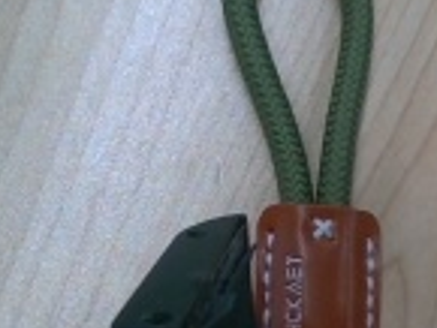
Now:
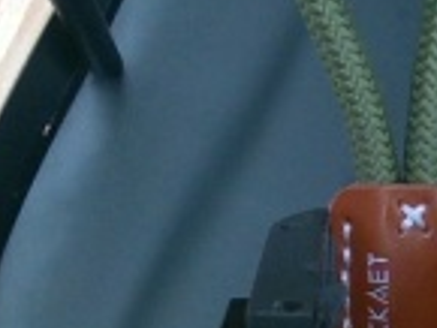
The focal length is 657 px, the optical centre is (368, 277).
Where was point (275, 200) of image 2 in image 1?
out of view
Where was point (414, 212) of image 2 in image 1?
moved
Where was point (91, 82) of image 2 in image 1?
out of view
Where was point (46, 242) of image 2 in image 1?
out of view
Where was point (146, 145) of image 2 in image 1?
out of view
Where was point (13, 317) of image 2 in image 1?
out of view
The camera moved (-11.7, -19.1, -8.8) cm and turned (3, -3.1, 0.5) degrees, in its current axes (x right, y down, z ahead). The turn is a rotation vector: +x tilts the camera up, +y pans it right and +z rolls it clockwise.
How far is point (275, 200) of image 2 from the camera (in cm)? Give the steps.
In image 1: out of view, so can't triangulate
Depth by eye ≈ 23.8 cm
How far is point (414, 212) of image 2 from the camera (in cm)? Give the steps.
In image 1: it moved, so can't triangulate
Depth by eye ≈ 10.2 cm
